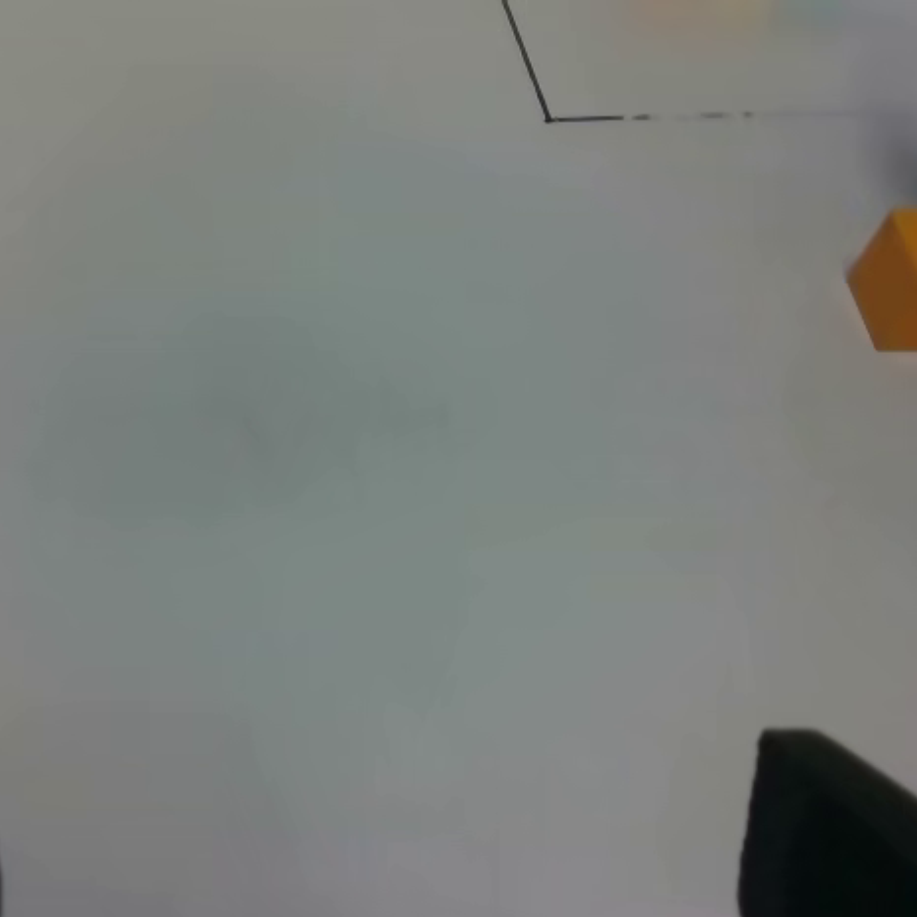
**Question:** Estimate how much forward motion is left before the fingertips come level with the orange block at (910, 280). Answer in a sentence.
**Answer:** Counting only the direction the gripper points, the orange block at (910, 280) is ahead of the jaw tips by 325 mm.

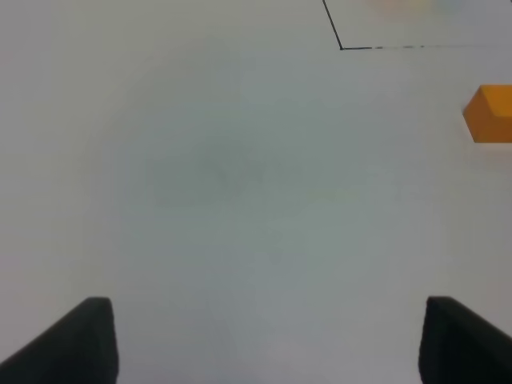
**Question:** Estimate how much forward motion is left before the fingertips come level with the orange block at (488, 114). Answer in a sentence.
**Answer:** Counting only the direction the gripper points, the orange block at (488, 114) is ahead of the jaw tips by 324 mm.

